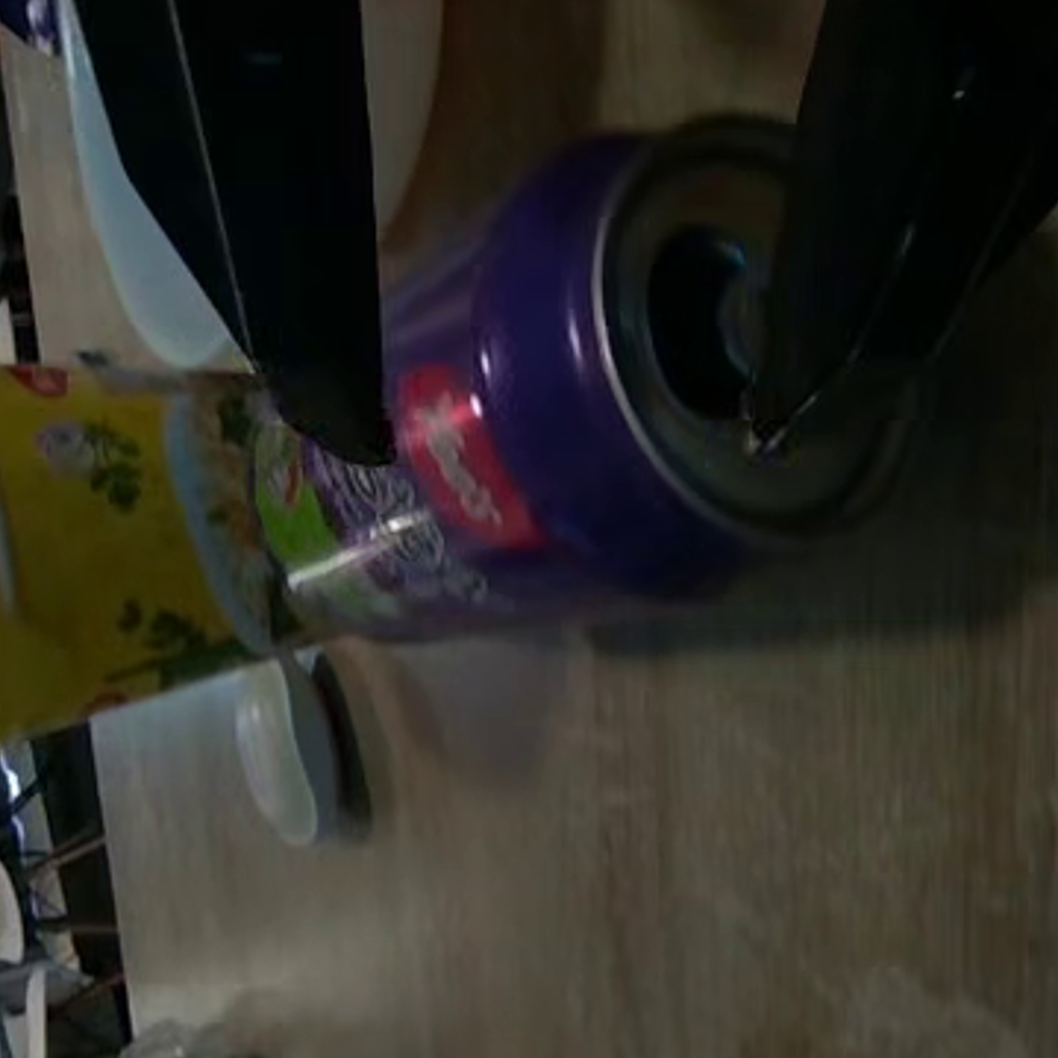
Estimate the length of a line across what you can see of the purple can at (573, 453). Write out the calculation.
True size ≈ 4.8 cm
Endpoints: (485, 223), (628, 596)
Size in the image = √((628 − 485)² + (596 − 223)²) = 399 px
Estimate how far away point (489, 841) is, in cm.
26.8
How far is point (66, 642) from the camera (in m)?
0.228
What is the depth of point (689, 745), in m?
0.198
